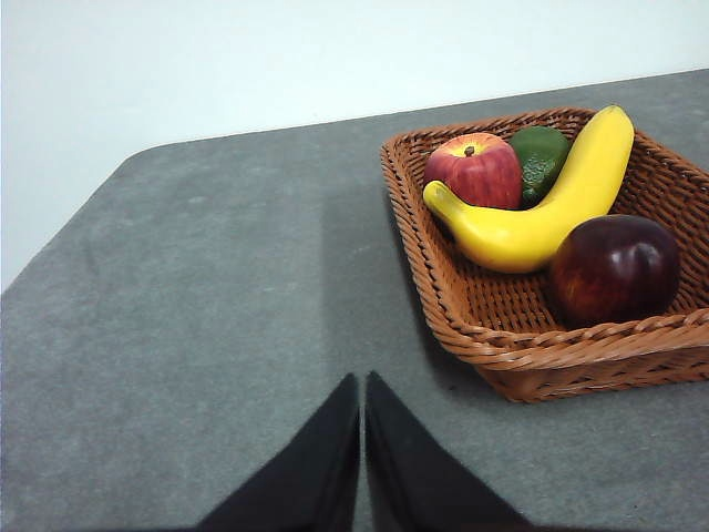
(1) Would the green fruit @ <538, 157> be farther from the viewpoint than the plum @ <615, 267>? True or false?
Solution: true
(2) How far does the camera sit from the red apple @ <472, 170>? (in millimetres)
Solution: roughly 335 mm
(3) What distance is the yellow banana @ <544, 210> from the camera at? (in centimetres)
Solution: roughly 31.8 cm
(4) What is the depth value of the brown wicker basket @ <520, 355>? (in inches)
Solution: roughly 8.0 in
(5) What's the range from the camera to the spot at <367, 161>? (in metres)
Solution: roughly 0.565 m
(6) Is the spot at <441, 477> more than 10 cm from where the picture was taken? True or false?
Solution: false
